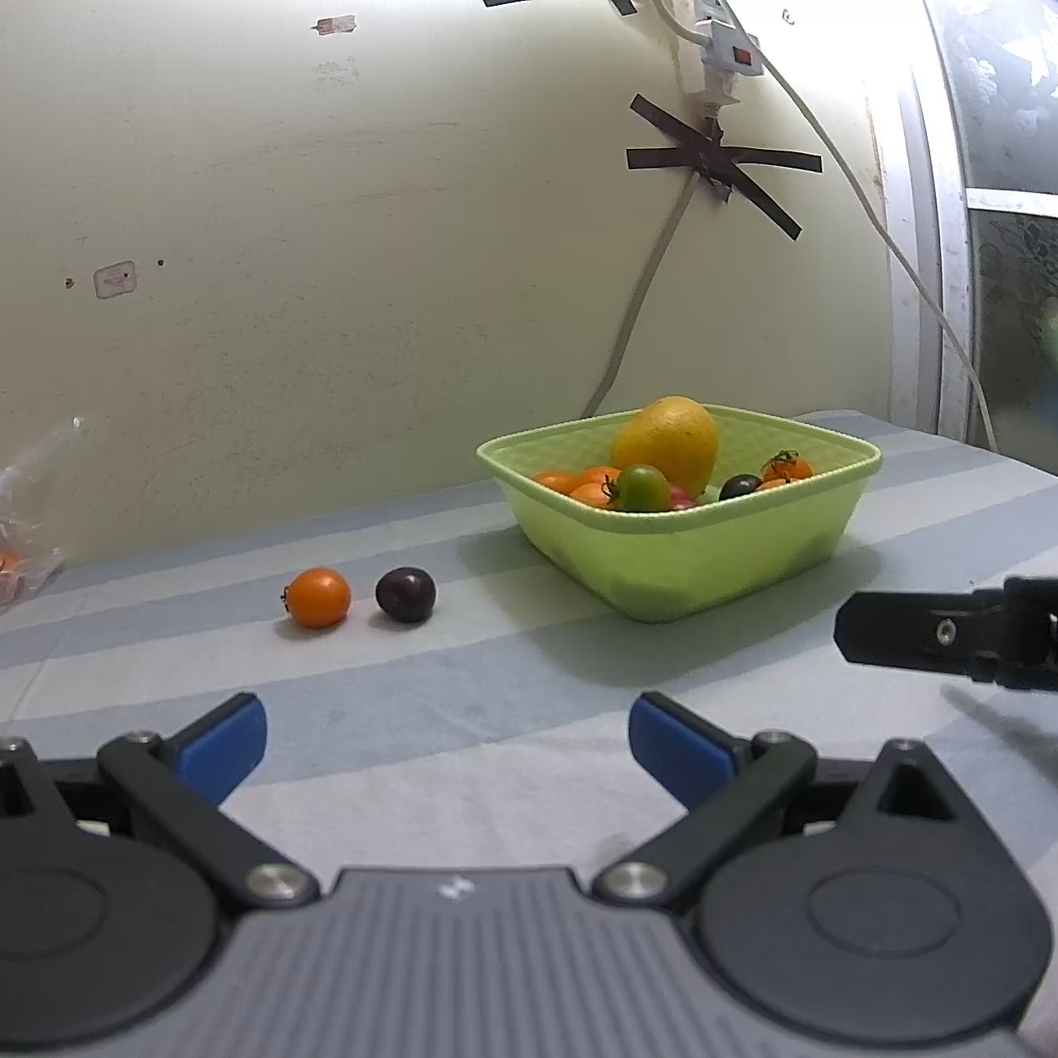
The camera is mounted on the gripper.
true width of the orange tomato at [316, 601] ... 0.03 meters
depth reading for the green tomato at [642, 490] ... 0.25 meters
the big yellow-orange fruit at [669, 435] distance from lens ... 0.31 meters
